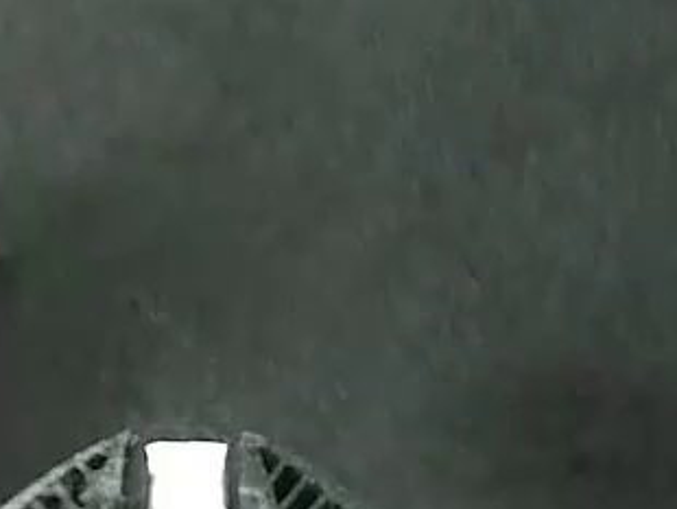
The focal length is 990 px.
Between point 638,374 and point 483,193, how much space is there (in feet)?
0.148

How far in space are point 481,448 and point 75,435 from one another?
0.082 meters

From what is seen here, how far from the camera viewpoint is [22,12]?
211 millimetres

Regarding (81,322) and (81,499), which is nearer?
(81,499)

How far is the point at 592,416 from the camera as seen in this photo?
0.633 feet

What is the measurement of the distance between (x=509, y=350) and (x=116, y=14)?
0.349ft

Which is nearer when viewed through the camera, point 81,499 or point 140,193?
point 81,499

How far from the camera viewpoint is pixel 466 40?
20.3 cm

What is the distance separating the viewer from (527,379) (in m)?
0.195

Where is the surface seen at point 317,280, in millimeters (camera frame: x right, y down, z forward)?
(-4, 5, 200)

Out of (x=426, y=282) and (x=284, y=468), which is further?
(x=426, y=282)

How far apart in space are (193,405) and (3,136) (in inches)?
2.78

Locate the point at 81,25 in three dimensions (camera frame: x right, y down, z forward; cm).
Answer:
(-5.4, -4.8, 21.0)

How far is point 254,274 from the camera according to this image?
201mm

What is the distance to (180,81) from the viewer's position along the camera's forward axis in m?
0.207

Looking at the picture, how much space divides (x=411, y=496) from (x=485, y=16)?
95mm

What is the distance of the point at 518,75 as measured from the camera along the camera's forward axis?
0.201 m

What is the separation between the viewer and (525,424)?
194mm

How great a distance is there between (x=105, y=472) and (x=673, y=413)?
0.385 ft

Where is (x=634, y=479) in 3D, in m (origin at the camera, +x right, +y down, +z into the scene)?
(0.055, 0.042, 0.191)

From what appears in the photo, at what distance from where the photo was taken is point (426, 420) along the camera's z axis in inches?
7.68
